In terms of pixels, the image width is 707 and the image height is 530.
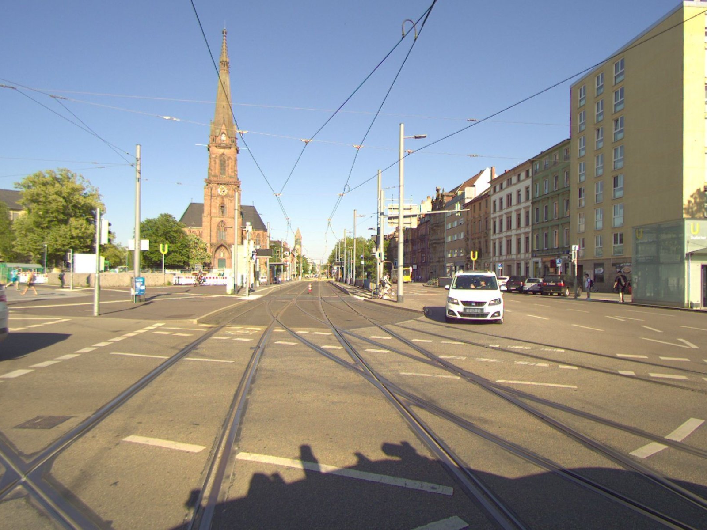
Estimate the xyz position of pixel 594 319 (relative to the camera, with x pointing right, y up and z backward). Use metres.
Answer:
(7.77, -1.71, -14.12)

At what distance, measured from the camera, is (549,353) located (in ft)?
27.7

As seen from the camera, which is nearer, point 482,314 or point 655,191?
point 482,314

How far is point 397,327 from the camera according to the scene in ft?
40.7

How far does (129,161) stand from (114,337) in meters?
14.8

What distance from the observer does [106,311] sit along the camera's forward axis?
16318 millimetres

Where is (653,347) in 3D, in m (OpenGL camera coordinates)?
(6.13, -1.64, -8.98)

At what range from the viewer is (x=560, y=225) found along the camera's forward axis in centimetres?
5252

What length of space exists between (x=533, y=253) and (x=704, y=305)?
130 feet

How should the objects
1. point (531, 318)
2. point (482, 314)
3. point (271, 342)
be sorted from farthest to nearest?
point (531, 318) → point (482, 314) → point (271, 342)

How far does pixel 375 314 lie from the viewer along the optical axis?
53.2 feet

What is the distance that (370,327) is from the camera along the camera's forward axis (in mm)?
12190

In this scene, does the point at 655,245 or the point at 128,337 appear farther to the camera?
the point at 655,245

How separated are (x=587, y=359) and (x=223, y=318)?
11.1 m

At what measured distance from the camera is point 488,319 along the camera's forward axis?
14.4m

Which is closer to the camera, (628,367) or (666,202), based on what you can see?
(628,367)

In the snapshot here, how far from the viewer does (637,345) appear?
939 cm

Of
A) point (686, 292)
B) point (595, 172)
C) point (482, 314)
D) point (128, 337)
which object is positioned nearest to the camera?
point (128, 337)

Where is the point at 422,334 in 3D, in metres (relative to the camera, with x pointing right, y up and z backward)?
(1.71, -1.66, -10.83)

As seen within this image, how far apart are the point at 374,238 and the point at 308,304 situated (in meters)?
12.8

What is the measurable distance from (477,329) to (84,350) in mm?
9435

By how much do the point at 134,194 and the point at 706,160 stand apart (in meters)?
42.4

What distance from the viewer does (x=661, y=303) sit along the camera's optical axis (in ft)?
72.4
